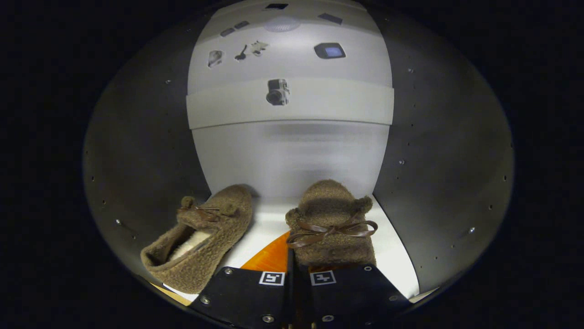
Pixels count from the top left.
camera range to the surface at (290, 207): 0.260 m.
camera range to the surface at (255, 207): 0.264 m.
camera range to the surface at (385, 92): 0.170 m.
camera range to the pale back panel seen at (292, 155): 0.234 m.
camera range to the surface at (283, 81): 0.173 m.
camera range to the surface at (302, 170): 0.248 m.
